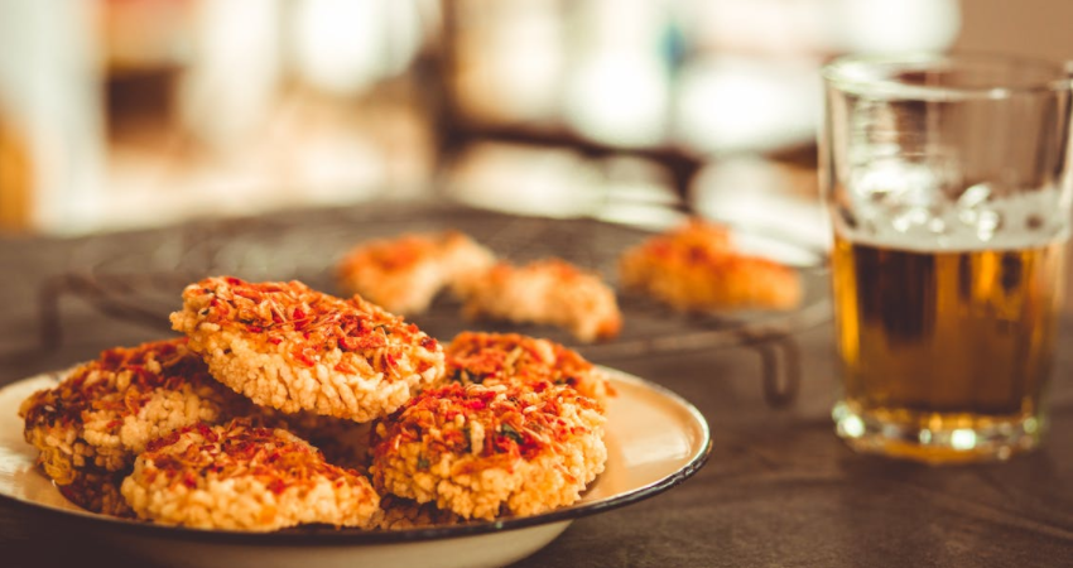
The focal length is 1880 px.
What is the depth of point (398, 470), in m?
0.45
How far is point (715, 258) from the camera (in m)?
0.79
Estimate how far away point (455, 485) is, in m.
0.44
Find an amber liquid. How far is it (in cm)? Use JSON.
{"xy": [946, 333], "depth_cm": 57.4}
